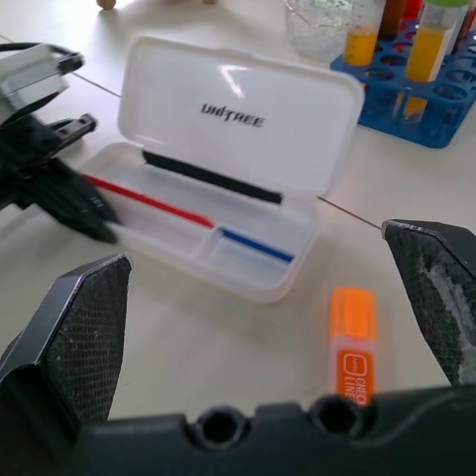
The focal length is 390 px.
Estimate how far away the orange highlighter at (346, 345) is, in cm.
23.2
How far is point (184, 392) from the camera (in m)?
0.219
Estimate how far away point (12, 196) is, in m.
0.284
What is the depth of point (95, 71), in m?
0.466
